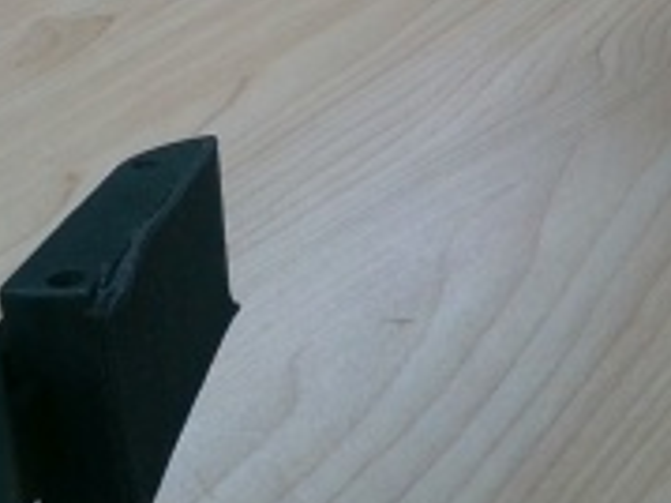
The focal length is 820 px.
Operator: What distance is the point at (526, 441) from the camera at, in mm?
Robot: Estimated at 199mm.
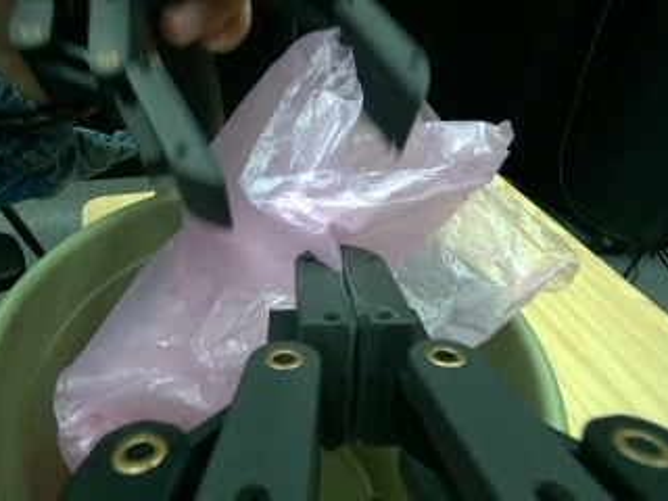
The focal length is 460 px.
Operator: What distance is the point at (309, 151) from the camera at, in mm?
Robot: Estimated at 138mm.
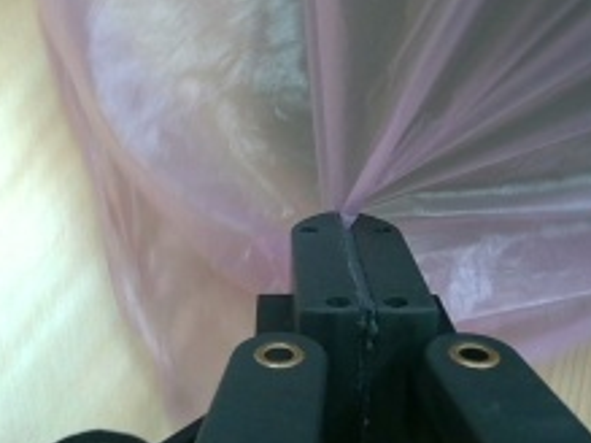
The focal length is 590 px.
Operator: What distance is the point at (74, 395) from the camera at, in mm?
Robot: Estimated at 130mm.
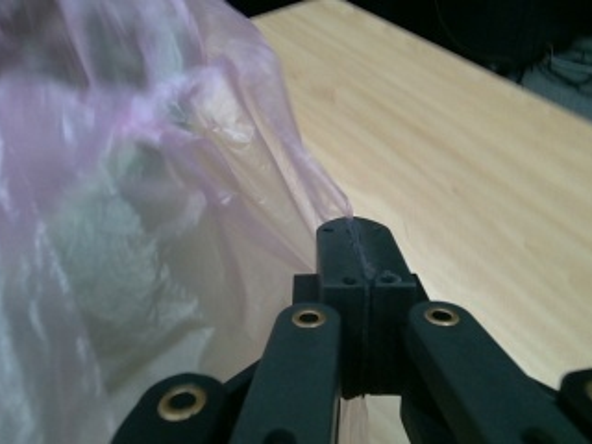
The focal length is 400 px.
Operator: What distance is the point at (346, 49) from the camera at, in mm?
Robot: Estimated at 526mm.
